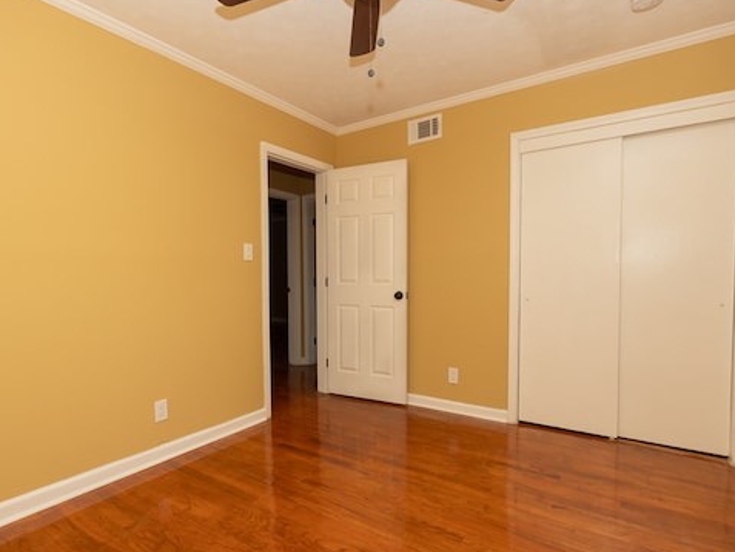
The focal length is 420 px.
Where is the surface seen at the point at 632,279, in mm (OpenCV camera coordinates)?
(1692, 32, 2819)

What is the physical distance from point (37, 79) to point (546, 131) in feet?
9.89

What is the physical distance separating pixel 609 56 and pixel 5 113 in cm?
338

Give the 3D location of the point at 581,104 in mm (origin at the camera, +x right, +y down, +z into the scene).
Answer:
(1420, -1141, 2970)

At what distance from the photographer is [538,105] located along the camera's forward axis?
10.2 ft

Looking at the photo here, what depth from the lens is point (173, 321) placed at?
256cm

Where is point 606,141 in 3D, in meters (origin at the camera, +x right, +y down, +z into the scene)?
(1.54, -0.87, 2.88)

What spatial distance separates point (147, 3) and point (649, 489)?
3590 mm

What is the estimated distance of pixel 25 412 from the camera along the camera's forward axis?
188 cm

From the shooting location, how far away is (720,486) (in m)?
2.26

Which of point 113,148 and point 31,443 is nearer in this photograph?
point 31,443

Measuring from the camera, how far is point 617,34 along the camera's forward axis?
2.60 meters

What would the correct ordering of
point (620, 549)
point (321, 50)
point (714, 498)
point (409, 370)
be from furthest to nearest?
1. point (409, 370)
2. point (321, 50)
3. point (714, 498)
4. point (620, 549)

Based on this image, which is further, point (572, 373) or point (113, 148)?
point (572, 373)

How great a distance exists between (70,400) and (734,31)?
4.10 meters

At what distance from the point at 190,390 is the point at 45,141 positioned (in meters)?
1.61

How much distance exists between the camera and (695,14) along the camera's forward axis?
2.43 meters

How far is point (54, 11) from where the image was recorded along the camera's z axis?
2.04m

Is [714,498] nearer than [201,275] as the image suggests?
Yes

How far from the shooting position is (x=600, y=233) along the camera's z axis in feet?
9.50

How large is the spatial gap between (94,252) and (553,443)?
301 cm

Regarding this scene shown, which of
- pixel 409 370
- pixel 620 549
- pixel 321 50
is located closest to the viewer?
pixel 620 549

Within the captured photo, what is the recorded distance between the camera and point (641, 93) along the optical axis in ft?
9.15
